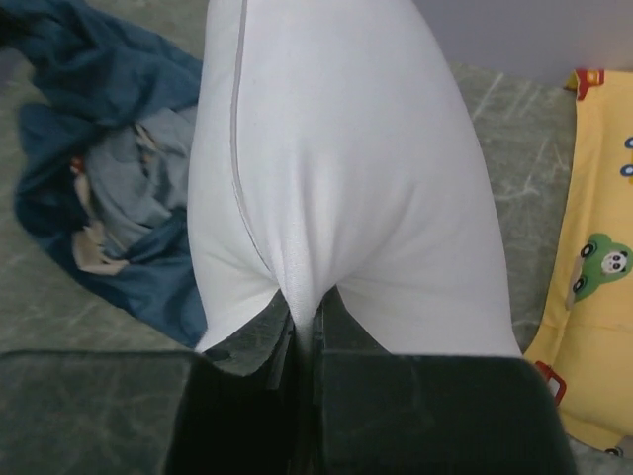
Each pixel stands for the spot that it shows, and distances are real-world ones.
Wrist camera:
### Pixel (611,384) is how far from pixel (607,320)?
0.067 m

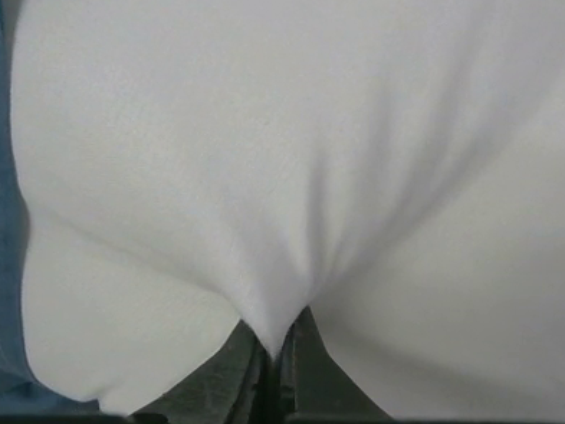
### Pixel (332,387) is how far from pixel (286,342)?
0.025 m

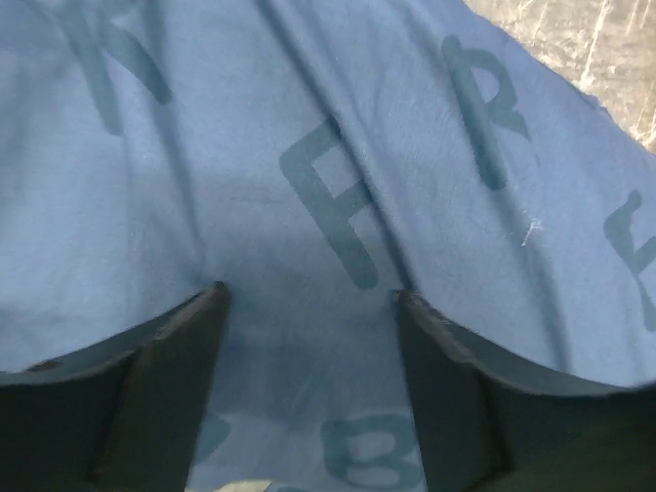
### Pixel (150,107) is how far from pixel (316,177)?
0.065 m

